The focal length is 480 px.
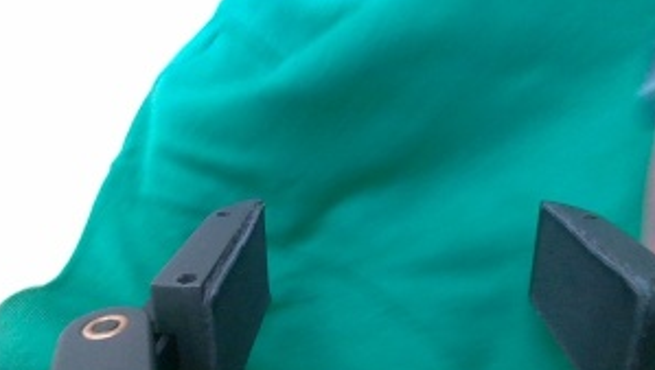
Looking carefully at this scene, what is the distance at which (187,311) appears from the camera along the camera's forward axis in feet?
0.23

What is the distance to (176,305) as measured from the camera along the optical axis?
7.0 centimetres

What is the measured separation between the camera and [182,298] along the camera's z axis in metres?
0.07

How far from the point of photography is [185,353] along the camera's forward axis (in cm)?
7.1
